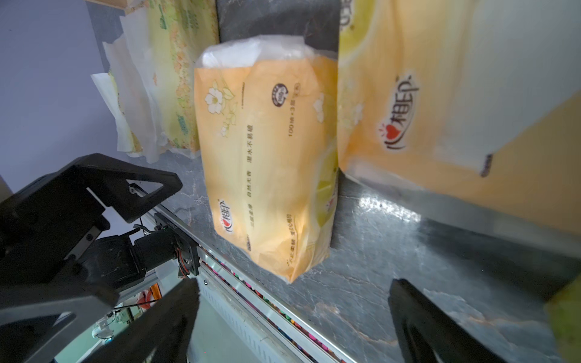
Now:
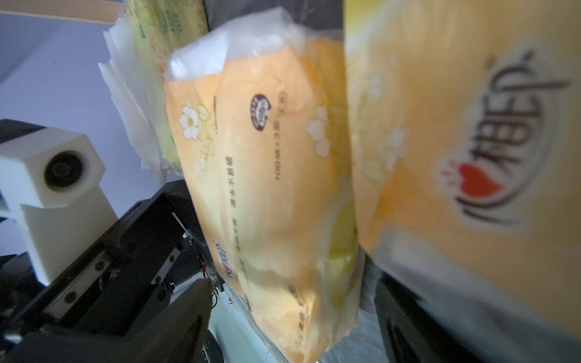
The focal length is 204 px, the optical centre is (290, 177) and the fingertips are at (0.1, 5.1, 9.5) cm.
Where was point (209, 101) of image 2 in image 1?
[236, 85]
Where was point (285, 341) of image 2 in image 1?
[278, 264]
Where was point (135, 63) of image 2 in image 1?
[148, 47]
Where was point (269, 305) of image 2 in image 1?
[266, 241]
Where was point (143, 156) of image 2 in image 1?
[137, 133]
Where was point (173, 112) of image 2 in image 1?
[199, 91]
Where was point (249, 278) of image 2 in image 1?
[255, 218]
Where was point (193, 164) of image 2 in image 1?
[215, 132]
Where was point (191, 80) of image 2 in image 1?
[220, 69]
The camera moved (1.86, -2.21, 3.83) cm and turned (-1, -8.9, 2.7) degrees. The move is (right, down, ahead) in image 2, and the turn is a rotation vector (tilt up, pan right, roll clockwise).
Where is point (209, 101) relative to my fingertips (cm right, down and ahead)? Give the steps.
Same point in image 1: (236, 85)
Lens distortion: small
Without the rotation = (236, 85) rotated by (1, 8.9, -2.7) degrees = (264, 85)
Shift in x = 264 - 209 = 55 px
Pixels from centre = 264 - 290 = -26 px
Depth = (focal length · move right - pixels from centre · move ahead) / shift = (204 · 1.86 - (-26) · 3.83) / 55 = (379.44 - (-99.58)) / 55 = 479.02 / 55 = 8.7 cm
Right of the camera ≈ -3.5 cm
Down from the camera ≈ -3.0 cm
Offset = (right, down, depth) - fingertips = (-3.5, -3.0, 8.7) - (0.1, 5.1, 9.5) = (-3.6, -8.1, -0.8) cm
Between the fingers? no
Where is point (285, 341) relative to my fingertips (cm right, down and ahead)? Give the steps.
Same point in image 1: (278, 264)
Lens distortion: small
Without the rotation = (278, 264) rotated by (1, 8.9, -2.7) degrees = (314, 260)
Shift in y = 260 - 341 = -81 px
Pixels from centre = 260 - 177 = 83 px
Depth = (focal length · move down - pixels from centre · move ahead) / shift = (204 · (-2.21) - 83 · 3.83) / (-81) = (-450.84 - 317.89) / (-81) = -768.73 / (-81) = 9.5 cm
Right of the camera ≈ -0.2 cm
Down from the camera ≈ 7.1 cm
Offset = (right, down, depth) - fingertips = (-0.2, 7.1, 9.5) - (0.1, 5.1, 9.5) = (-0.3, 2.0, 0.0) cm
Between the fingers? no
